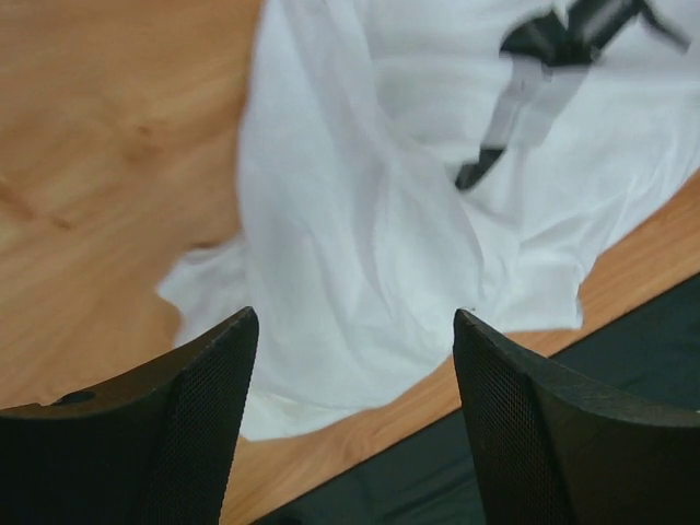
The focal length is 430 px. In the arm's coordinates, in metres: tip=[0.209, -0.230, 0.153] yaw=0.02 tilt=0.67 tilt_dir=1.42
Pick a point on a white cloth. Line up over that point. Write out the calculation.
White cloth: at (361, 254)
Where the gripper would land: (332, 264)
Gap right in the picture: about 0.016 m
Gap up in the picture: about 0.007 m
Picture right, in the arm's axes = (cos(yaw), sin(yaw)) = (cos(0.02), sin(0.02)) = (1.000, 0.020)
Picture up, in the arm's axes = (-sin(yaw), cos(yaw)) = (-0.020, 1.000)
Move = gap right * picture right + gap up * picture up = 0.016 * (1.000, 0.020) + 0.007 * (-0.020, 1.000) = (0.016, 0.007) m
Target = tip + move = (0.209, -0.230) + (0.016, 0.007) = (0.225, -0.223) m
Length of the move = sqrt(0.016^2 + 0.007^2) = 0.017 m
Lined up already (within 0.02 m)? 0.017 < 0.02, so yes
